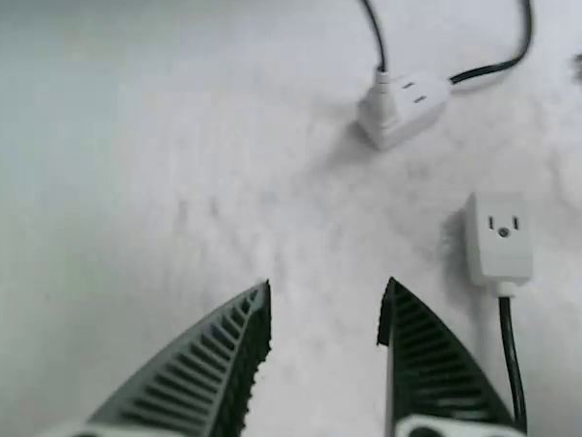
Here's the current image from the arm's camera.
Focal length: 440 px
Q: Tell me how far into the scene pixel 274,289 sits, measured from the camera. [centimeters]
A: 22.6 cm
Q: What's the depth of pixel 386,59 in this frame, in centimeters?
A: 25.0 cm
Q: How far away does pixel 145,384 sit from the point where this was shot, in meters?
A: 0.086 m
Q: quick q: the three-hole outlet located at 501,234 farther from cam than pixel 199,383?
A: yes
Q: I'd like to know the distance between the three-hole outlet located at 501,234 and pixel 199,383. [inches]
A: 6.5 in
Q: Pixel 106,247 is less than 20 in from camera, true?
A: yes
